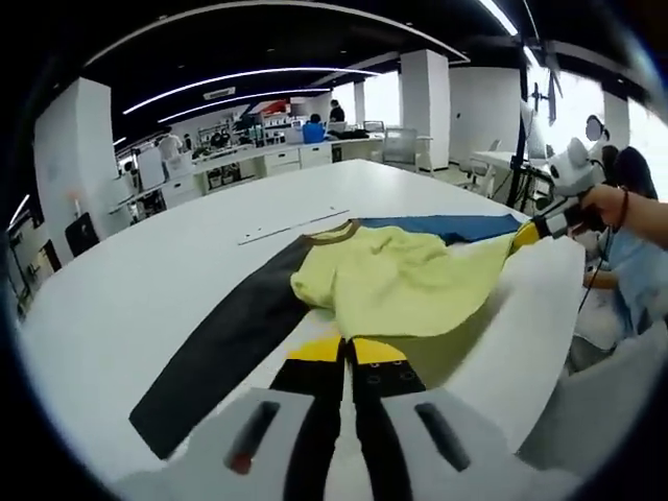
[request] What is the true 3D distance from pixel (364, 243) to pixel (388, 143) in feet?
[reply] Roughly 9 ft.
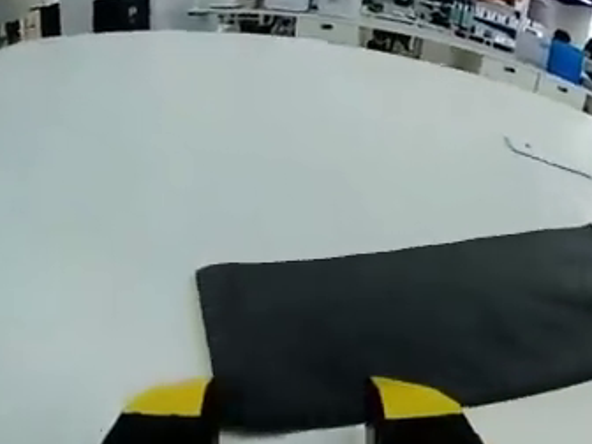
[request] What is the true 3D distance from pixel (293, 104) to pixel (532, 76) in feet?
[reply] Roughly 7 ft.
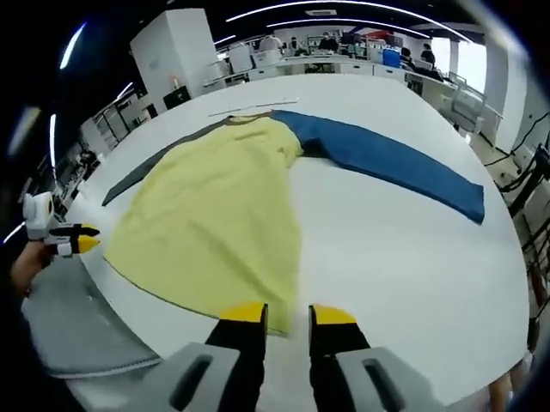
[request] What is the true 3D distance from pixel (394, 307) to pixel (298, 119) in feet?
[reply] Roughly 1 ft.
